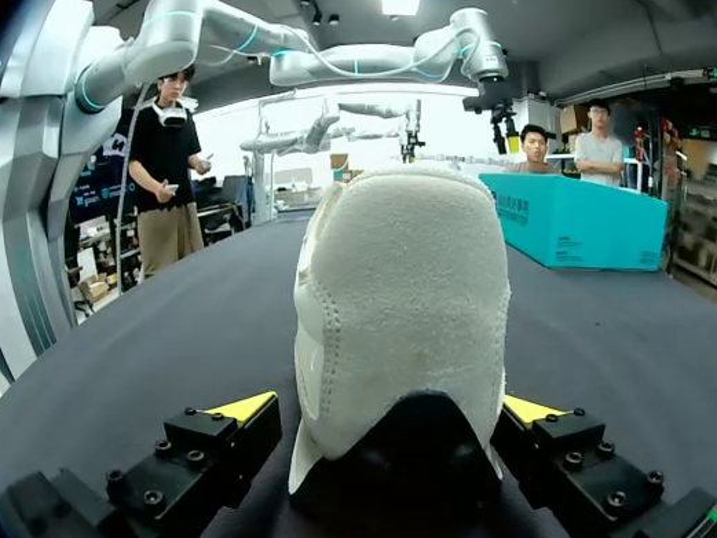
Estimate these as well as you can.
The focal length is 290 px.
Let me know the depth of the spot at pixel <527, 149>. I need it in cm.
156.1 cm
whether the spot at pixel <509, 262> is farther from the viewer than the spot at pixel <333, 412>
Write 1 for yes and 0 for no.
1
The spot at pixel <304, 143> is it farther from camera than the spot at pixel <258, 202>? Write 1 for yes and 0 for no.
0
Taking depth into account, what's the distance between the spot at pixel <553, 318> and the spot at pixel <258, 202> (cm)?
220.5 cm
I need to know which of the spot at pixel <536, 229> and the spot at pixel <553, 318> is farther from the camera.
The spot at pixel <536, 229>
